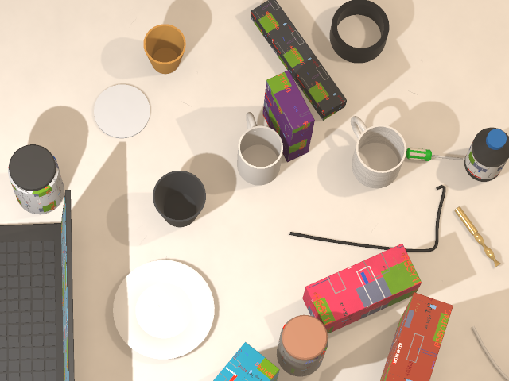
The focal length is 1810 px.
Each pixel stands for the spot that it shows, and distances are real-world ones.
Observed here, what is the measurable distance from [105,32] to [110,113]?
140mm

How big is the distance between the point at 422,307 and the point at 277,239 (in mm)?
325

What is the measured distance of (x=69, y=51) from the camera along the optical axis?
2946mm

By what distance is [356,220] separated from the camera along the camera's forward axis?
2.884m

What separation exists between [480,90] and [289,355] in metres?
0.578

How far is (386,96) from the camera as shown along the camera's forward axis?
294.1cm

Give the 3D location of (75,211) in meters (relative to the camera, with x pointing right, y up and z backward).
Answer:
(-0.285, -0.034, -2.875)

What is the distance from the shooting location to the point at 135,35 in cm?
295.7

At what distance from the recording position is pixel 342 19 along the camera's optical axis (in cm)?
297.0

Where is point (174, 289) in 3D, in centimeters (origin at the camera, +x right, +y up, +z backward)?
(-12.6, -15.6, -284.2)

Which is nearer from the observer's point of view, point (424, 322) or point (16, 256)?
point (424, 322)

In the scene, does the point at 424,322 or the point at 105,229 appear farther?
the point at 105,229

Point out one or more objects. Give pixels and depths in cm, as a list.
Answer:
- jar (302,345): 268.1 cm
- cup (179,198): 288.1 cm

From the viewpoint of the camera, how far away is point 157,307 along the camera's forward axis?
9.295 ft

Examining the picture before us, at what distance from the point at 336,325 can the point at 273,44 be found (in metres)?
0.479

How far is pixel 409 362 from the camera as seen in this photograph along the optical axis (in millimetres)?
2619

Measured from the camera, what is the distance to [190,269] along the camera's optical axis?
2.840 meters
